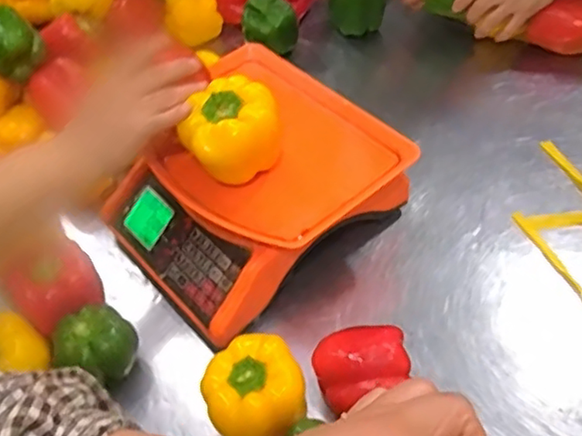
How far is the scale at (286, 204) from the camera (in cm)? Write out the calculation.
Edge pixels: (150, 281), (355, 103)
True span ≈ 31.0 cm
Span in pixels = √((355 - 150)² + (281 - 103)²) = 271 px
Focal length ≈ 620 px
Depth = focal length × true span / span in pixels = 620 × 31.0 / 271 = 70.9 cm
